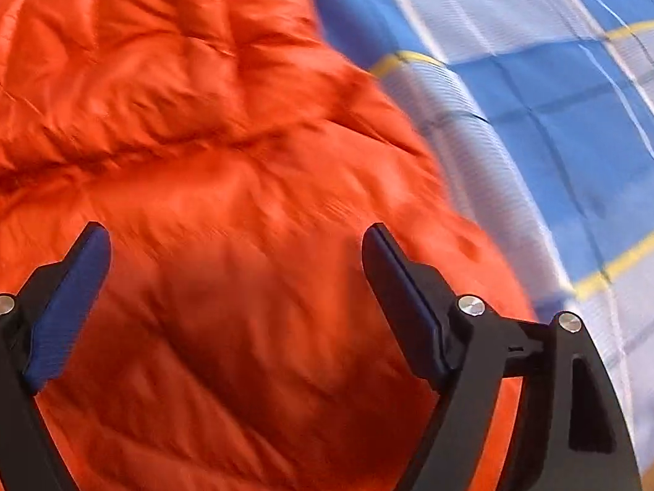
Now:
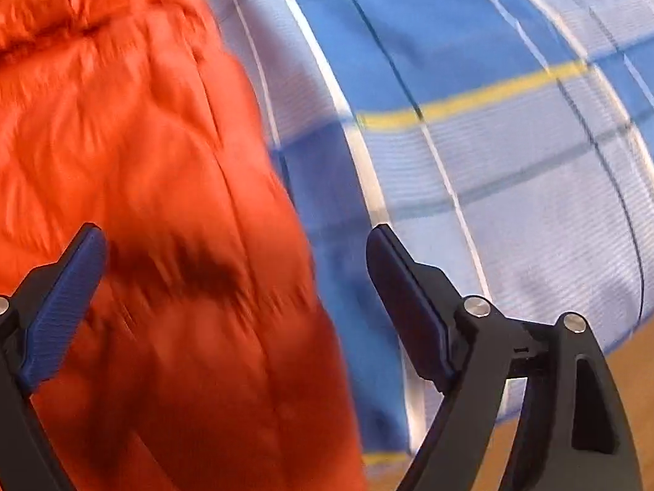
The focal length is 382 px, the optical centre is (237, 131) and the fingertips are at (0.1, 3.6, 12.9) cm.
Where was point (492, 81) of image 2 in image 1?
[647, 233]
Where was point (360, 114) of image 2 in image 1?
[575, 286]
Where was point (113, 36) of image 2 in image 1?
[308, 174]
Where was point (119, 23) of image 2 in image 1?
[309, 152]
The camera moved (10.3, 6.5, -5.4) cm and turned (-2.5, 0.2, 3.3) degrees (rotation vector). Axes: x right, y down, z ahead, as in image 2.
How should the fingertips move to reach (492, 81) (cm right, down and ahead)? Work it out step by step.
Match in image 1: (647, 233)
Lens distortion: too large to triangulate
Depth by eye ≈ 17.0 cm
Right of the camera ≈ 13.6 cm
Down from the camera ≈ -2.6 cm
Offset = (right, down, depth) - fingertips = (13.6, -2.6, 17.0) - (0.1, 3.6, 12.9) = (13.5, -6.2, 4.1) cm
Between the fingers? no
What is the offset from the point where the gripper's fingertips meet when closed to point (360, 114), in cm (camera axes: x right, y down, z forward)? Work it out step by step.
Match in image 1: (575, 286)
Lens distortion: too large to triangulate
Depth by eye ≈ 18.0 cm
Right of the camera ≈ 6.0 cm
Down from the camera ≈ -0.8 cm
Offset = (right, down, depth) - fingertips = (6.0, -0.8, 18.0) - (0.1, 3.6, 12.9) = (5.9, -4.4, 5.1) cm
Between the fingers? no
